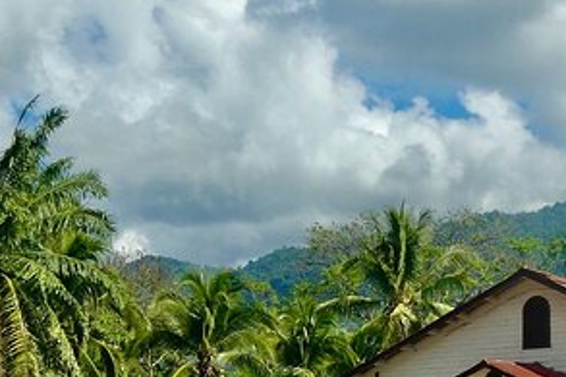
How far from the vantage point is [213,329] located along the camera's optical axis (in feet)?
141

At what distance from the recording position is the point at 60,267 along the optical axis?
3726 centimetres

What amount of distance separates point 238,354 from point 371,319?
697 cm

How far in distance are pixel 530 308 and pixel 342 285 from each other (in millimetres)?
23963

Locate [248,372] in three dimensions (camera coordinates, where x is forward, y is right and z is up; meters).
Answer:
(43.16, -1.14, -6.03)

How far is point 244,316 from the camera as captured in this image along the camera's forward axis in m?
43.3

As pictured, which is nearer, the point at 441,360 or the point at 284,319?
the point at 441,360

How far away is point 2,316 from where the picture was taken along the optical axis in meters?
35.6

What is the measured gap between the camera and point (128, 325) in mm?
44345

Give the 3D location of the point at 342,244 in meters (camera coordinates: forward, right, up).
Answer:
(75.86, 3.46, -3.24)

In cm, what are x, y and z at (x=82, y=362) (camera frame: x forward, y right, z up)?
(3863, -581, -506)

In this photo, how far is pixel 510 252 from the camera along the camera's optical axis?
251ft

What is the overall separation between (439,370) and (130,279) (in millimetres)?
40170

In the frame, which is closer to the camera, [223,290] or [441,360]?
[441,360]

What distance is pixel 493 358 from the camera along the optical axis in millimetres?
28922

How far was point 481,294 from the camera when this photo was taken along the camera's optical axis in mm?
28954

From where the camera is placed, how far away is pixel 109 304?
4172 cm

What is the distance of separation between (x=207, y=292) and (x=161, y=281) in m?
29.0

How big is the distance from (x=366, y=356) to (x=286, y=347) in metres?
2.93

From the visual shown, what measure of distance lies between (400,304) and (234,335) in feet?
20.5
